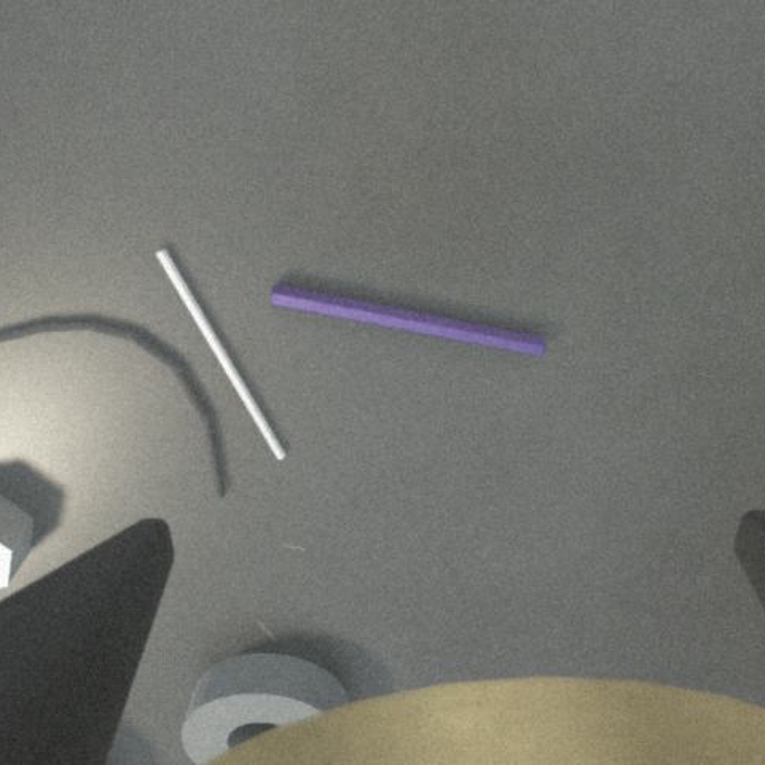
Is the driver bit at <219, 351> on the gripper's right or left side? Looks like left.
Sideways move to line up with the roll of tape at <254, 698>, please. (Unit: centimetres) Just about 7.0 centimetres left.
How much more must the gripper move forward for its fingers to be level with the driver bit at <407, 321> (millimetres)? Still 88 millimetres.
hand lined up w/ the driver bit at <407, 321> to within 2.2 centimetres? Yes
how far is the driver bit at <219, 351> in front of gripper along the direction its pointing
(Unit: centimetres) About 9.3 centimetres along the axis.
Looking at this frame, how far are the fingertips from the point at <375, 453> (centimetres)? Looks like 10.9 centimetres.
